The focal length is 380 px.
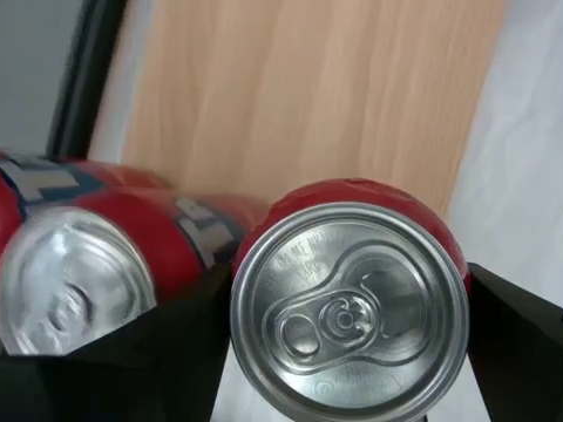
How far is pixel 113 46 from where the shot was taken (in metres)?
0.283

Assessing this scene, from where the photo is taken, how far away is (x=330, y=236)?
8.3 cm

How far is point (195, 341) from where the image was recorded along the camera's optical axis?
0.073m

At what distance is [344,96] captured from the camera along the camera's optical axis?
207mm

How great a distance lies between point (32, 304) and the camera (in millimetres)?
105

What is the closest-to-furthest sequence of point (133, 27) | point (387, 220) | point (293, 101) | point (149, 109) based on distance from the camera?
1. point (387, 220)
2. point (293, 101)
3. point (149, 109)
4. point (133, 27)

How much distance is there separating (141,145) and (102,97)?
0.083 m

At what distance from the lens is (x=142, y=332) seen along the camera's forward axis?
6.7cm

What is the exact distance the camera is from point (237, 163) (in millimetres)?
223

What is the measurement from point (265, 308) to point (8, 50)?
60.12 inches

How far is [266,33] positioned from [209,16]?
0.120 ft

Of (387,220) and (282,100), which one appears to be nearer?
(387,220)

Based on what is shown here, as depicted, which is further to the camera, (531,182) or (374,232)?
(531,182)

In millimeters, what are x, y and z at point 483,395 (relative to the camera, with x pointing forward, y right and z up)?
(80, 45, -41)

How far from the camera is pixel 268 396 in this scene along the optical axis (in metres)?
0.087

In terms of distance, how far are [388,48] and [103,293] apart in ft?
0.593

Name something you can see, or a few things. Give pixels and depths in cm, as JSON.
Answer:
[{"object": "silver pull-tab lid", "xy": [350, 311], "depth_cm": 8.3}]

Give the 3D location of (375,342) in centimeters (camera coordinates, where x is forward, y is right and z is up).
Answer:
(8.3, 2.1, -2.9)
